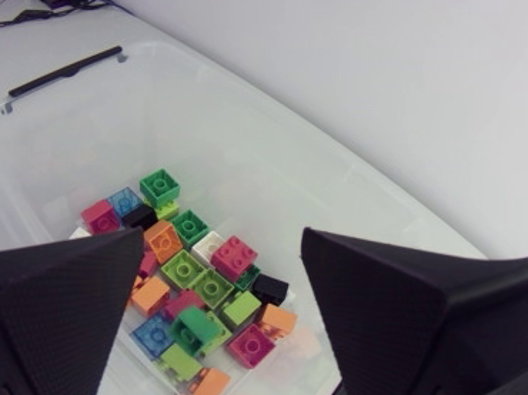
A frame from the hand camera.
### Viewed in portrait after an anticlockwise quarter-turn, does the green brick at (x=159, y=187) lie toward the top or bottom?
bottom

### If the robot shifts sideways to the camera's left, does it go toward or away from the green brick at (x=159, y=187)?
toward

